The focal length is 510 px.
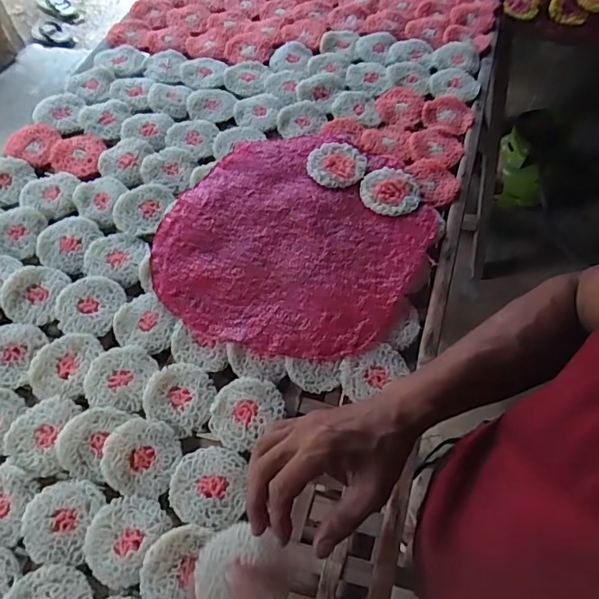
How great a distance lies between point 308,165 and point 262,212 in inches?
3.93

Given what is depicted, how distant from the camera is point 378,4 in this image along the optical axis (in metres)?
0.859

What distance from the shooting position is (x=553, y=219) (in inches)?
64.30

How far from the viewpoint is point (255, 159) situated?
686 millimetres

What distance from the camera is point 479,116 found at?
0.743 meters

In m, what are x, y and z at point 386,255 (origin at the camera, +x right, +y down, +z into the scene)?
(0.105, -0.053, 0.615)

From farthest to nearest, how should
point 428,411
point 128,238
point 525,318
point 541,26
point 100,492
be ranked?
point 541,26
point 128,238
point 100,492
point 525,318
point 428,411

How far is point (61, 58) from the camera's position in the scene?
6.953 ft

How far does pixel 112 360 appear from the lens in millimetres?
551

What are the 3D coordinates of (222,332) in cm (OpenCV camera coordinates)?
(-8.6, 3.7, 56.5)

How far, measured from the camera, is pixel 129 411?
52.9 cm

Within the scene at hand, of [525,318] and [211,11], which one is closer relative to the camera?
[525,318]

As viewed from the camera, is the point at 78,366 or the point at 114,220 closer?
the point at 78,366

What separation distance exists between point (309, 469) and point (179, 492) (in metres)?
0.180

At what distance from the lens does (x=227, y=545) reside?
0.417 metres

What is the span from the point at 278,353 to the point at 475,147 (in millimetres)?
427

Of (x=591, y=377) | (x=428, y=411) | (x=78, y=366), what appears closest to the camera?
(x=591, y=377)

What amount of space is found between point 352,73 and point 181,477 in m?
0.628

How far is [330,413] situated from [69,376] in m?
0.308

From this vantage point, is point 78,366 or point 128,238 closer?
point 78,366

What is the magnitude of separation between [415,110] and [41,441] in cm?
64.3

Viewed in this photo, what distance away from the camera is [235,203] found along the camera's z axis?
0.647 meters

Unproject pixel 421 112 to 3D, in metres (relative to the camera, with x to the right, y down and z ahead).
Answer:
(0.179, -0.273, 0.740)
